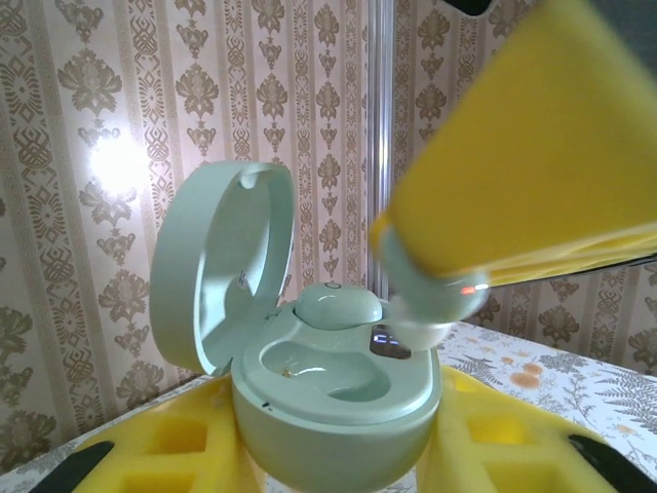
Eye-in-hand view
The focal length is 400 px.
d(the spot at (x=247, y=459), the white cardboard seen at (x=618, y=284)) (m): Not in the image.
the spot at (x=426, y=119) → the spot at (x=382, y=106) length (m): 0.10
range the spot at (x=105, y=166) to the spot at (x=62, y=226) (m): 0.09
